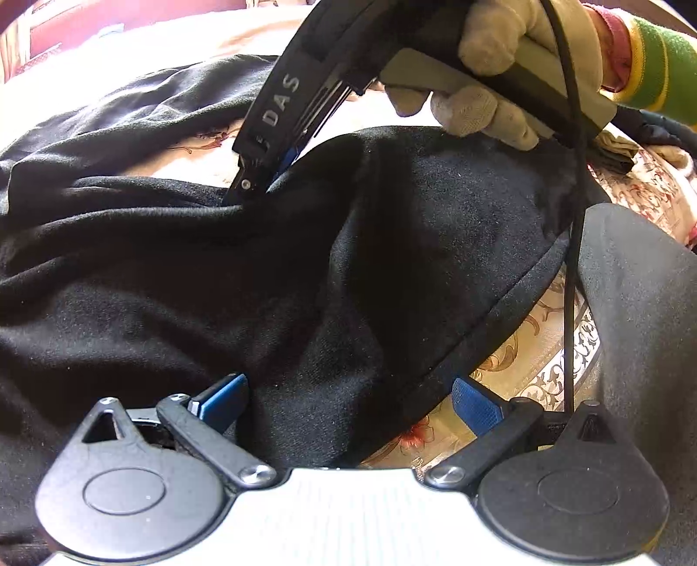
<question>Say the depth of pixel x=469, y=470. Reply in plain English.</question>
<answer>Approximately 0.061 metres.</answer>
<question>please estimate depth for pixel x=209, y=113
Reply in plain English.</question>
<answer>It's about 0.219 metres away.</answer>
<question>Does the gap between the lens and pixel x=185, y=372 exceed 0.07 metres? Write 1 for yes and 0 for no.</question>
<answer>1</answer>
